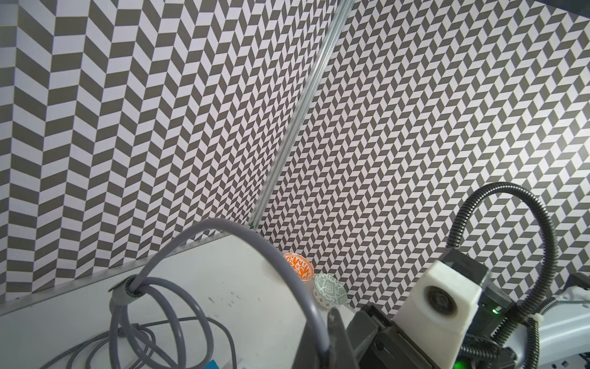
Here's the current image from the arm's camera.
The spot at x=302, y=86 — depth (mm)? 690
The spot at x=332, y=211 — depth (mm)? 735
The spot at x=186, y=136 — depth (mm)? 438
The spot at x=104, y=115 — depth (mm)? 311
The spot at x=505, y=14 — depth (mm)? 507
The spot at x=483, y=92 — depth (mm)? 542
